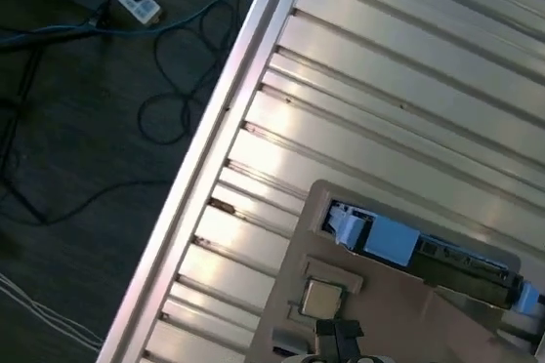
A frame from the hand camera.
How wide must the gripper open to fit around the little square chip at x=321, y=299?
About 3.4 cm
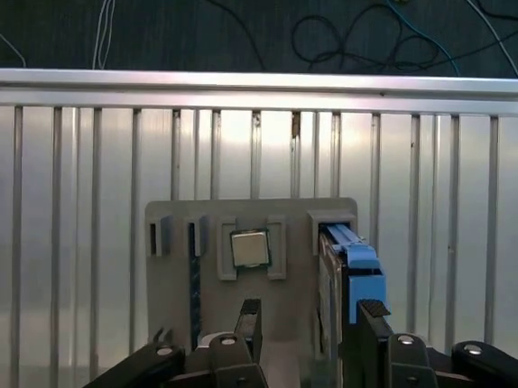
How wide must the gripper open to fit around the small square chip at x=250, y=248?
About 3.3 cm
